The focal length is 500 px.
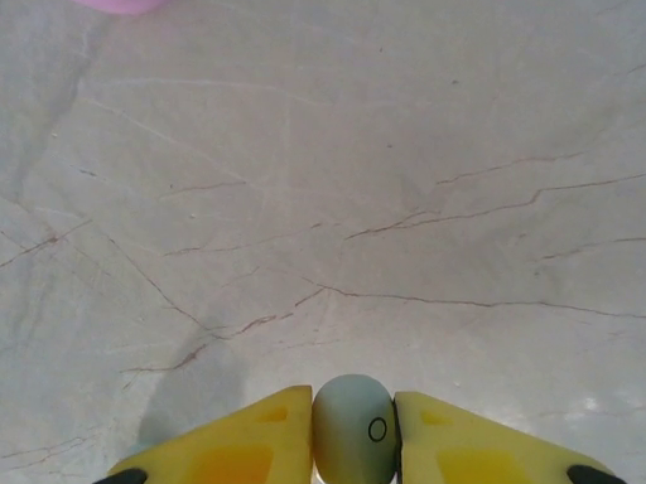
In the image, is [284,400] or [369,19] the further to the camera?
[369,19]

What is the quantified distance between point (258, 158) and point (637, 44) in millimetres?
100

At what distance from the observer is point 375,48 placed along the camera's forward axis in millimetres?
126

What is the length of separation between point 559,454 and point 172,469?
0.051 metres

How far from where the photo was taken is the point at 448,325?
133 mm

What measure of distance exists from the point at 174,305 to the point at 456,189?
8.6 cm

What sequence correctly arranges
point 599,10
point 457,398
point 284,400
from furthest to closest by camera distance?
point 457,398 → point 599,10 → point 284,400

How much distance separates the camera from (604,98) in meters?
0.118

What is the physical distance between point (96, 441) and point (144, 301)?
1.93 inches

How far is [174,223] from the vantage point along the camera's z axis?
0.468 ft

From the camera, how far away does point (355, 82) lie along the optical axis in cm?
12.8

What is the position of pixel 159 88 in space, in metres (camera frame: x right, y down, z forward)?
(-0.045, -0.042, 0.138)

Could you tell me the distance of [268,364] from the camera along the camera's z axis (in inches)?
5.66

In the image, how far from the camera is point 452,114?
0.125m

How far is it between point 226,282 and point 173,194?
0.095ft

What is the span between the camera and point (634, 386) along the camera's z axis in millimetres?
126

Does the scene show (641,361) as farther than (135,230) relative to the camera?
No

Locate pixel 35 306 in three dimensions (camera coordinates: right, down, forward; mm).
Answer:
(-87, 20, 155)

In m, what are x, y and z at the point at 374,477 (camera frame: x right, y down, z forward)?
(0.009, 0.039, 0.082)

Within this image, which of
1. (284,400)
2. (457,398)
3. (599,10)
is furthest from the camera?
(457,398)

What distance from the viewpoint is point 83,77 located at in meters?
0.141

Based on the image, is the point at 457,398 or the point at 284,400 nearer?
the point at 284,400

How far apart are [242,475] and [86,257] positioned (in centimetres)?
10.0
